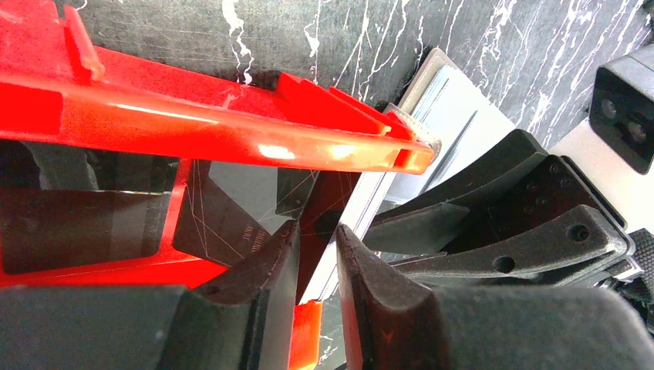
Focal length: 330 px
- Depth to the spot at (632,196), please. Answer in cm.
- approximately 15.6 cm
- Tell me: the spot at (277,125) or the spot at (119,265), which is nearer the camera?
- the spot at (277,125)
- How far from the spot at (495,89) is the spot at (564,182) (cm)?
- approximately 12.6 cm
- As seen in the photo, which lies farther from the camera: the spot at (298,331) or the spot at (495,89)?
- the spot at (495,89)
- Please tell me the depth of the spot at (386,146) as seen from the camera. Answer in cm.
- approximately 10.2 cm
